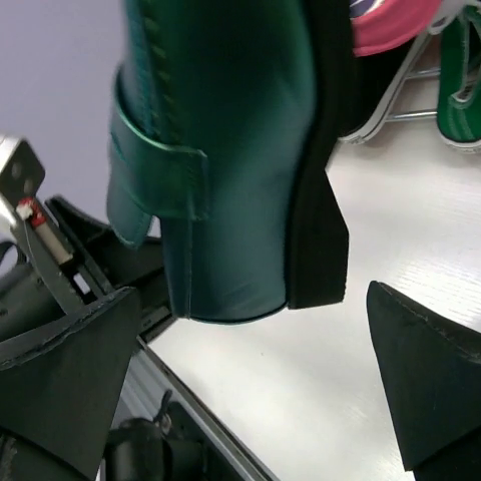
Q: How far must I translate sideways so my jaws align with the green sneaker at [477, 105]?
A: 18.7cm right
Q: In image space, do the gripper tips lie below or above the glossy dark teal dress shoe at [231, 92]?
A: below
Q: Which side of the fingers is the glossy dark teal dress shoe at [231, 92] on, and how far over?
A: 0.5cm left
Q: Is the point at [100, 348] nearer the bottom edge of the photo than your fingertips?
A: yes
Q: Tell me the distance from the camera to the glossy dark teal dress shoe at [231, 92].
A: 11.5cm
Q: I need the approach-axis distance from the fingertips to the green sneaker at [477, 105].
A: 22.3cm
